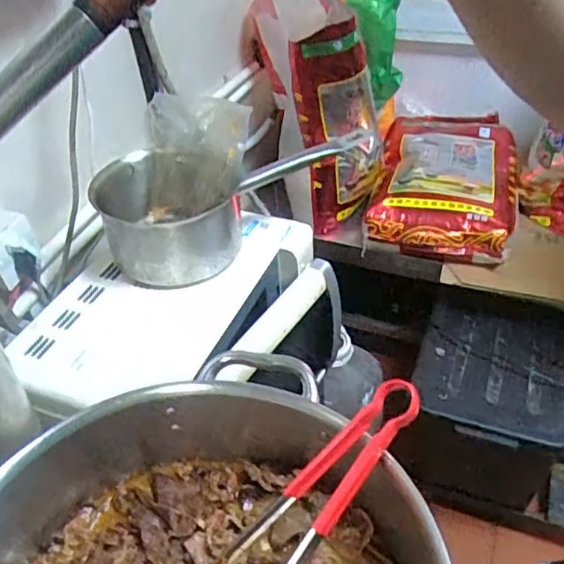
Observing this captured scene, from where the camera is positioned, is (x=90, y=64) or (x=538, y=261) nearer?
(x=90, y=64)

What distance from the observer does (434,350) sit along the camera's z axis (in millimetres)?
1429

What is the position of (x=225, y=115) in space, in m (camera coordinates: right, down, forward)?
(-0.081, -0.240, 0.863)

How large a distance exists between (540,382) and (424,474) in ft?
1.42

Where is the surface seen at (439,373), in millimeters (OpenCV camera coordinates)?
(362, 209, 1370)

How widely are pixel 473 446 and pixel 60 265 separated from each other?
3.730 ft

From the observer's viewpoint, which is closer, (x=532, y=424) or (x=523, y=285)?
(x=532, y=424)

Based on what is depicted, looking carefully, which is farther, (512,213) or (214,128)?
(512,213)

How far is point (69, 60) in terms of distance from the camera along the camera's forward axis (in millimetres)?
312

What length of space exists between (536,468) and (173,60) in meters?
1.39

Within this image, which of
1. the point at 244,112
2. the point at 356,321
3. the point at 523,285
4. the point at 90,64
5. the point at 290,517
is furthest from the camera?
the point at 356,321

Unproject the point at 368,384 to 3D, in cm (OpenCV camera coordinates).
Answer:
(21.0, 24.8, 144.7)

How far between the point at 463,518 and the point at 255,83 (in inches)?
50.41

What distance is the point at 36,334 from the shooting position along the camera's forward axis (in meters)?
0.81

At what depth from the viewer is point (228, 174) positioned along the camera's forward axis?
0.85 metres

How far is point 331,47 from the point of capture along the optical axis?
140.0cm

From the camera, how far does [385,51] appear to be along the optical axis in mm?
1762

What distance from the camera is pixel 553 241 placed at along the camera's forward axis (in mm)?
1478

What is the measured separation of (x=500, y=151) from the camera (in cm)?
173.0

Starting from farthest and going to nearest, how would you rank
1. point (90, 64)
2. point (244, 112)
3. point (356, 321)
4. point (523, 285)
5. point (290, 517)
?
point (356, 321), point (523, 285), point (90, 64), point (244, 112), point (290, 517)

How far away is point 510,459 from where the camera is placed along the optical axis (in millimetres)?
1537

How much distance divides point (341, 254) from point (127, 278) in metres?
0.88

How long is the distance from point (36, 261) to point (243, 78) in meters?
0.95
